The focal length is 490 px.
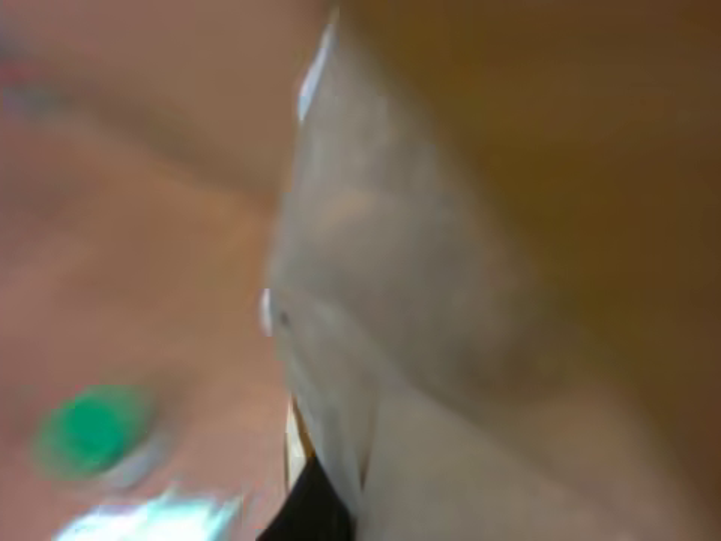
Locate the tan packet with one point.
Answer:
[418,314]

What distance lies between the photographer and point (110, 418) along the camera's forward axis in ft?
1.35

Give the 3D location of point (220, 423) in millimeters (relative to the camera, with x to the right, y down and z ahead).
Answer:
(-140, 152, 493)

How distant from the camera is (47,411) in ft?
1.66

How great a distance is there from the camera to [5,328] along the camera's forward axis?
0.56 metres

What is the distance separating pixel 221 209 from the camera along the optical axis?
66.3 centimetres

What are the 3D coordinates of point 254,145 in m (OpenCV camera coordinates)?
(-0.138, -0.164, 0.644)

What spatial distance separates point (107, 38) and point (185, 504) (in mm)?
565

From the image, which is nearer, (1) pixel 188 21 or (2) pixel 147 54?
(1) pixel 188 21

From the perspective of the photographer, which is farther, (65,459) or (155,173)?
(155,173)

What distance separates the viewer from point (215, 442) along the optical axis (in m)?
0.48

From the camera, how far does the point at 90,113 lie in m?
0.79

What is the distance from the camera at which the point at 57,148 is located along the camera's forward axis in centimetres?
74.3

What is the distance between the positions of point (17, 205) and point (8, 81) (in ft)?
1.04

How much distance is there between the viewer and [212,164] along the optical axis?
0.71 meters

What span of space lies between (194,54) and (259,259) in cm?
25.0

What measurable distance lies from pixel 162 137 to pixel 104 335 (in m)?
0.32

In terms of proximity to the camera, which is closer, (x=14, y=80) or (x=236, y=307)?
(x=236, y=307)
